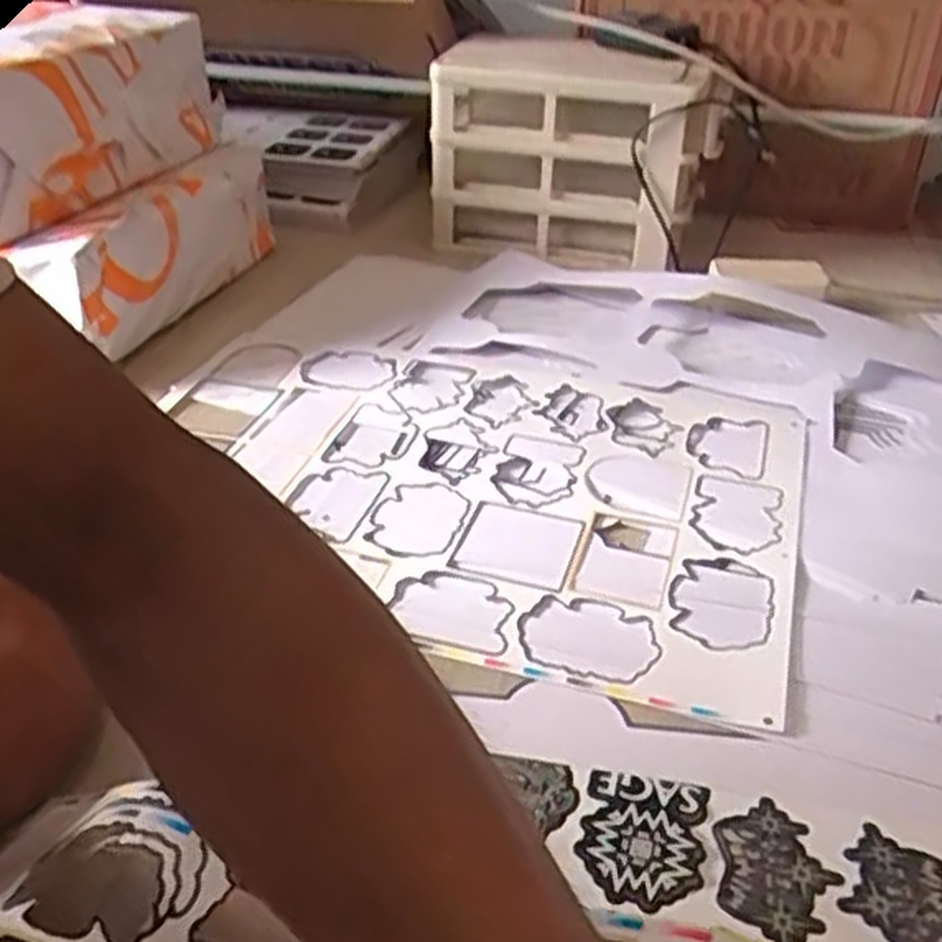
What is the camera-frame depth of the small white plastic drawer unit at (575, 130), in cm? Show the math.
Edges: (431, 152), (719, 152)
Real span parallel to the image plane ≈ 30.1 cm
Apparent span = 719 - 431 = 288 px
Focal length ≈ 980 px
Distance from the camera = focal length * real span / apparent span = 980 * 30.1 / 288 = 102.4 cm
